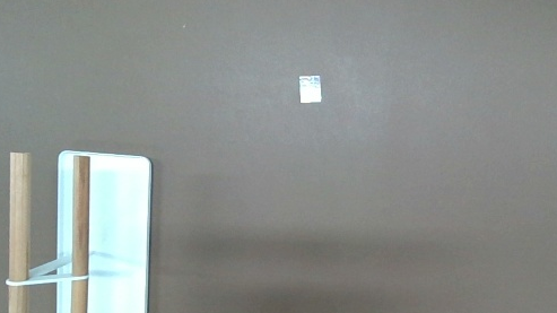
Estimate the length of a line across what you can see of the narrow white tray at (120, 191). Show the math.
Actual span: about 11.2 cm
Edge pixels: (57, 250), (148, 252)
Apparent span = sqrt((148 - 57)^2 + (252 - 250)^2) = 91 px
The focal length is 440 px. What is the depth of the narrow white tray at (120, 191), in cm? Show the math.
Depth = focal length * actual span / apparent span = 440 * 11.2 / 91 = 54.2 cm
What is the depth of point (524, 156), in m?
0.53
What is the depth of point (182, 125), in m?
0.52
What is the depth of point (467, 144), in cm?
53.0
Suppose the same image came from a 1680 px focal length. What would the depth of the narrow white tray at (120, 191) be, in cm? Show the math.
Depth = focal length * actual span / apparent span = 1680 * 11.2 / 91 = 206.8 cm
